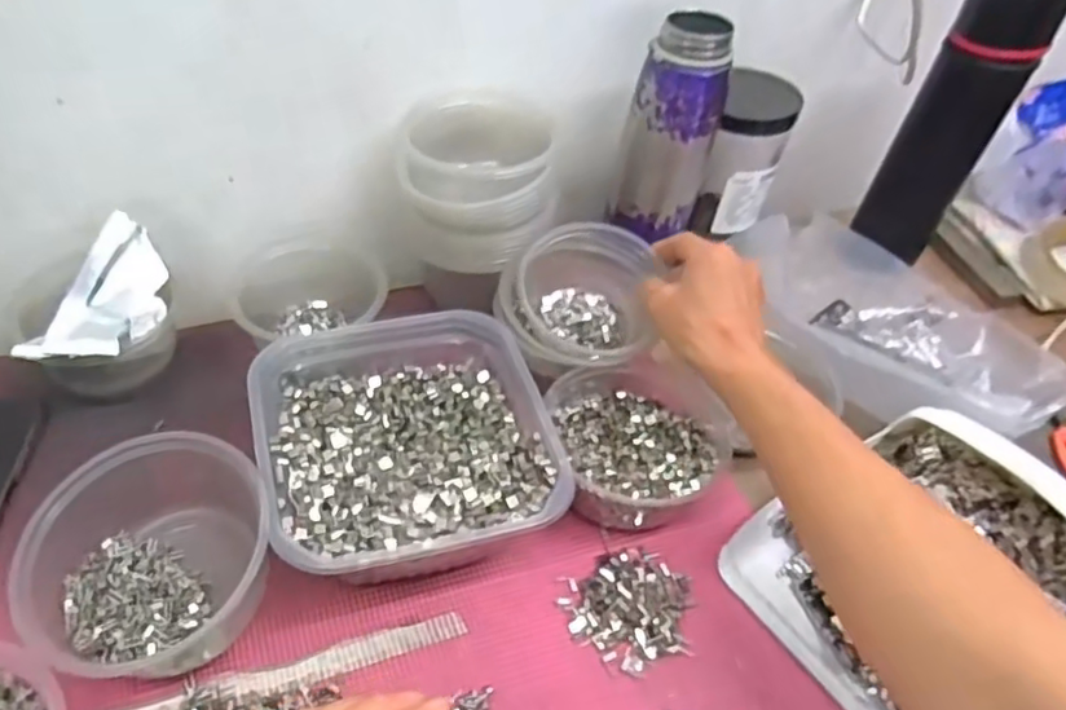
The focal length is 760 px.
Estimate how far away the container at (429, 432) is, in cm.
48.5
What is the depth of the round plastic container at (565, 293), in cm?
54.0
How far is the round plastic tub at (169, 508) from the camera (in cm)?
42.9
